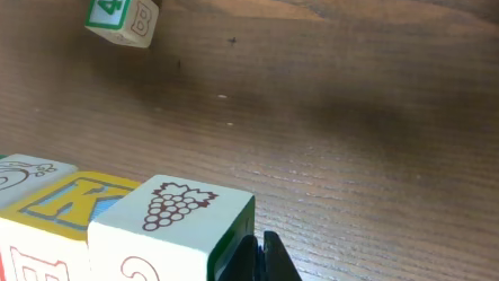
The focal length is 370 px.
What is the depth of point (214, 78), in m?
0.223
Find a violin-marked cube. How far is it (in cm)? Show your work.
Pixel: (123, 14)
Endpoints: (90, 4), (156, 23)
Size in the image = √((156 − 90)² + (23 − 4)²) = 69 px
True size ≈ 4.0 cm
Depth = focal length × true size ÷ size in the image = 370 × 4.0 ÷ 69 = 21.4 cm
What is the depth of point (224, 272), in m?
0.072
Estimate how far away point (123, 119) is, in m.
0.237
